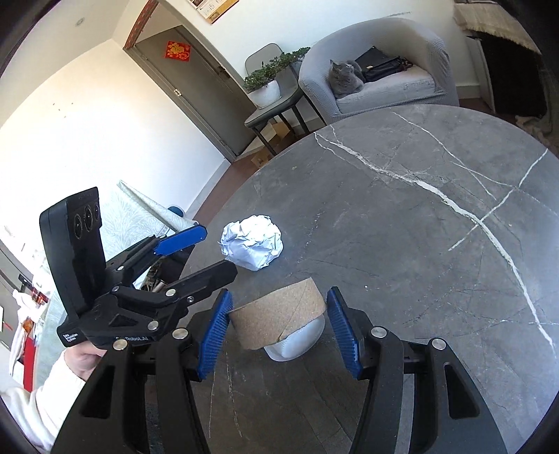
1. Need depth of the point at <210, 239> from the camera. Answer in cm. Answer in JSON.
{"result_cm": 30.0}
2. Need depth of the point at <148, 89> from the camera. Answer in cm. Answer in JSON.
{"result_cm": 155.2}
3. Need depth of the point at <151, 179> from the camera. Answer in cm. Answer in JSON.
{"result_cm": 174.6}
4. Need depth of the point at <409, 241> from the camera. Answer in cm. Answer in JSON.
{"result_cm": 12.7}
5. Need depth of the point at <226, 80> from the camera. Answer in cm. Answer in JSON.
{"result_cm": 217.5}
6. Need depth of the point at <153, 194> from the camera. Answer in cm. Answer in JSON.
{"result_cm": 177.1}
